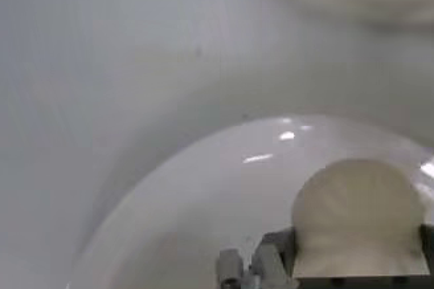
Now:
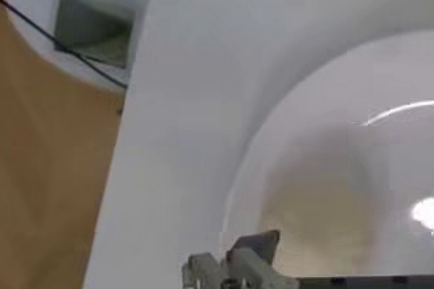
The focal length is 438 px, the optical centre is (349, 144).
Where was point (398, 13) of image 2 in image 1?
[243, 100]
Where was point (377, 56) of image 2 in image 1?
[217, 148]
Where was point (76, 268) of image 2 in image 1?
out of view
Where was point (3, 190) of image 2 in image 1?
out of view
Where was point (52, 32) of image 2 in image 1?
out of view
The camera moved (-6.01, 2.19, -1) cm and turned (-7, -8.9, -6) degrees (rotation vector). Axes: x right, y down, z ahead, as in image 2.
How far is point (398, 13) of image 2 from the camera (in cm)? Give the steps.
Same point in image 1: (243, 100)
Lens distortion: small
With the camera's turn undone = (243, 100) rotated by (7, 8.9, 6) degrees = (319, 39)
Shift in x = 319 - 398 = -79 px
Pixels from centre = 319 - 349 = -30 px
Depth = (focal length * move right - pixels from centre * move ahead) / shift = (438 * (-6.01) - (-30) * (-1)) / (-79) = (-2632.38 - 30) / (-79) = -2662.38 / (-79) = 33.7 cm
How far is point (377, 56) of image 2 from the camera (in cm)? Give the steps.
Same point in image 1: (217, 148)
Lens distortion: small
With the camera's turn undone = (217, 148) rotated by (7, 8.9, 6) degrees = (291, 85)
Shift in x = 291 - 377 = -86 px
Pixels from centre = 291 - 349 = -58 px
Depth = (focal length * move right - pixels from centre * move ahead) / shift = (438 * (-6.01) - (-58) * (-1)) / (-86) = (-2632.38 - 58) / (-86) = -2690.38 / (-86) = 31.3 cm
